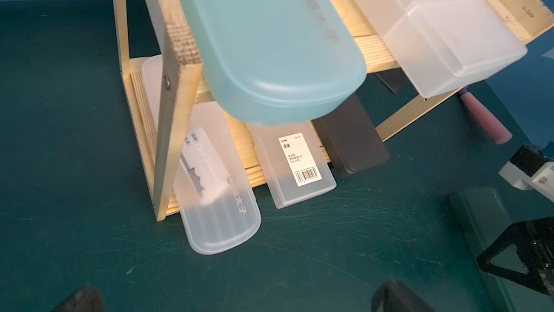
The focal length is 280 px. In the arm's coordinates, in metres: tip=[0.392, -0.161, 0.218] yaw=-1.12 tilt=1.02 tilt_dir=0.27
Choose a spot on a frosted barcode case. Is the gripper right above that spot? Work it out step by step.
Frosted barcode case: pixel (297, 168)
Going straight down, the gripper lands at: (179, 293)
Error right in the picture ≈ 0.106 m
Error up in the picture ≈ 0.107 m
Picture right, in the arm's axes = (cos(yaw), sin(yaw)) = (cos(-1.12), sin(-1.12)) = (0.436, -0.900)
Picture up, in the arm's axes = (-sin(yaw), cos(yaw)) = (0.900, 0.436)
Move = error right × picture right + error up × picture up = 0.106 × (0.436, -0.900) + 0.107 × (0.900, 0.436) = (0.143, -0.049) m
Goal = tip + move = (0.392, -0.161) + (0.143, -0.049) = (0.535, -0.210) m
Distance to move = √(0.143² + (-0.049)²) = 0.151 m
Lined up (within 0.02 m)? 0.151 ≥ 0.02, so no
